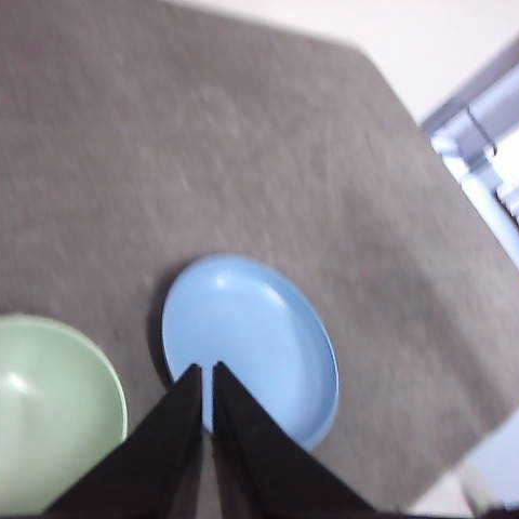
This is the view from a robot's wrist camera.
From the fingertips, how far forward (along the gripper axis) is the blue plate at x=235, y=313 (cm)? Approximately 34.9 cm
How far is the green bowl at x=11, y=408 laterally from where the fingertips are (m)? 0.143 m left
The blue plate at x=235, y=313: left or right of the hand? Right
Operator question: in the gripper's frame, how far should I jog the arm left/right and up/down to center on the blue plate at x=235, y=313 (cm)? 2.7 cm right, 15.7 cm down
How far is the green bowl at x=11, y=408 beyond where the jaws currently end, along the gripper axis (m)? Approximately 0.191 m
